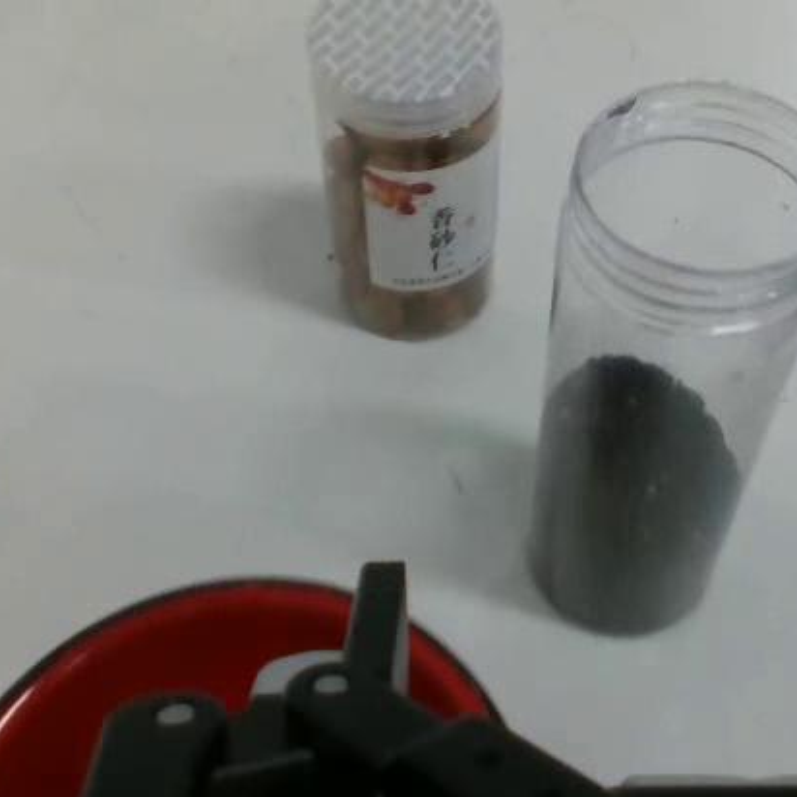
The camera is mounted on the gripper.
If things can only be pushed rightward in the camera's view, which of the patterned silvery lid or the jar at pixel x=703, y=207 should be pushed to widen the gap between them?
The jar
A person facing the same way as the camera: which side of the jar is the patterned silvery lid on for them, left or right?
Left
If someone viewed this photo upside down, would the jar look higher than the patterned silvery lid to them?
Yes
